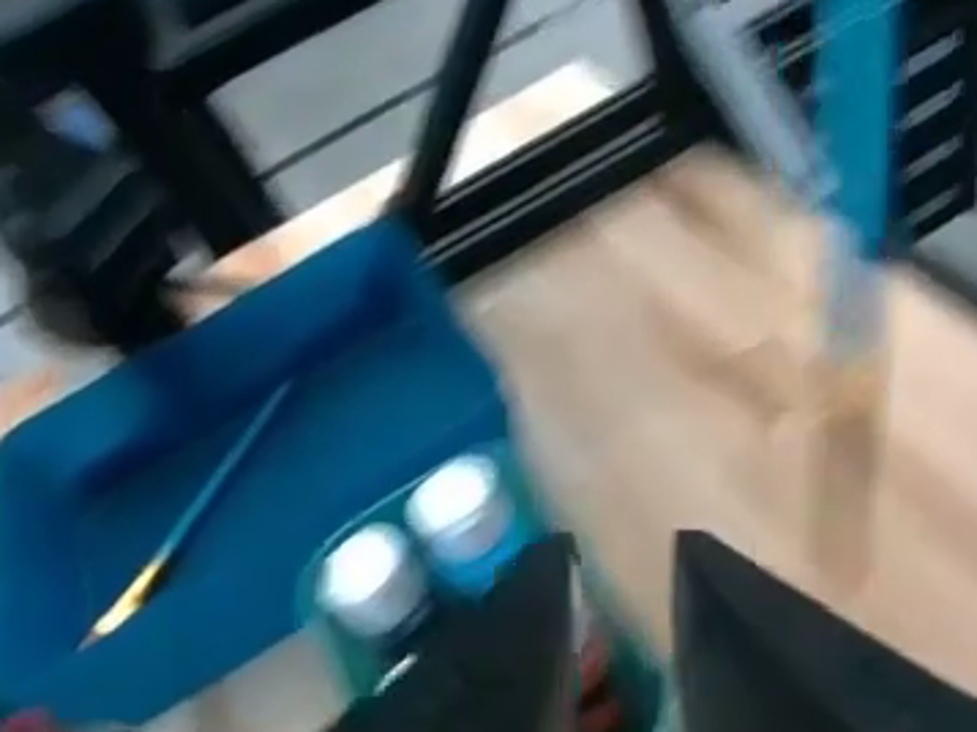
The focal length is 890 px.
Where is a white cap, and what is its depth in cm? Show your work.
Location: (369, 577)
Edge pixels: (342, 545), (404, 622)
Size in pixels = √((404 - 342)² + (622 - 545)²) = 99 px
Real size ≈ 3.3 cm
Distance from the camera = focal length · real size / size in pixels = 890 · 3.3 / 99 = 29.7 cm
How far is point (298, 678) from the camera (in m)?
0.40
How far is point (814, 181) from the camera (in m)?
0.50
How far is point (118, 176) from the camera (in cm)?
45.6
